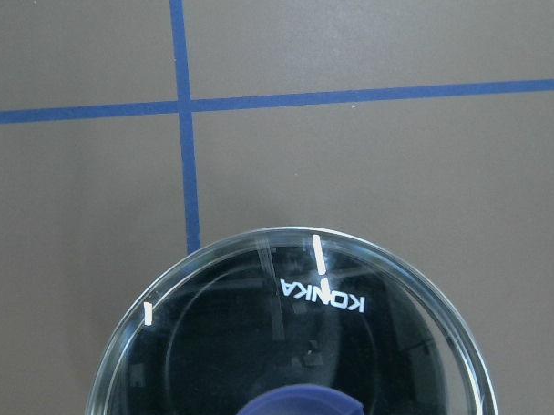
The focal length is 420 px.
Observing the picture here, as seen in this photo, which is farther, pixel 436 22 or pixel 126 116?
pixel 436 22

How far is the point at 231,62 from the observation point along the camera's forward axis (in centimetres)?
33.8

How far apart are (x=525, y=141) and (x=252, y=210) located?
229 mm

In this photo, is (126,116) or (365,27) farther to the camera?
(365,27)

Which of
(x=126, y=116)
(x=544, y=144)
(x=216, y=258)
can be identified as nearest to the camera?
(x=216, y=258)

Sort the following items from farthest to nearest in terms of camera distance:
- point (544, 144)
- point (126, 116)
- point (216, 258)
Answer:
point (544, 144) > point (126, 116) > point (216, 258)

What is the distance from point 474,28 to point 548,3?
0.075 metres

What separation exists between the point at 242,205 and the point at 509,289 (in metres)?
0.215

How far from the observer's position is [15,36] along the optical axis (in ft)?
1.078

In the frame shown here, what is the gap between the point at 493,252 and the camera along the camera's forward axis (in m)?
0.330

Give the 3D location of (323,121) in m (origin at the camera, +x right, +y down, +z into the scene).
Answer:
(0.037, -0.068, 0.336)

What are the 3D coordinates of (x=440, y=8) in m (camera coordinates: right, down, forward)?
(0.139, -0.169, 0.359)

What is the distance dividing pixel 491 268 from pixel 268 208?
7.02 inches

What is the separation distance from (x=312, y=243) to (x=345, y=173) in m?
0.108

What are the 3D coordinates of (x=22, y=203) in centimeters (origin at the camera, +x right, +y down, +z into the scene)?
(-18.8, -0.3, 31.0)

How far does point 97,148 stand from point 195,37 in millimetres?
118

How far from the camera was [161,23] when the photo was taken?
1.112ft

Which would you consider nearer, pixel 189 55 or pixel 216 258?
pixel 216 258

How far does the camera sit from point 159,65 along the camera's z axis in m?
0.334

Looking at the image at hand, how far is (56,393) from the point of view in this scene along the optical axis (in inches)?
11.48

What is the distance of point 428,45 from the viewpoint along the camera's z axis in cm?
35.3

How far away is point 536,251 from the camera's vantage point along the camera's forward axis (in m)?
0.333

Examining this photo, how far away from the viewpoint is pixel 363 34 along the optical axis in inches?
13.80
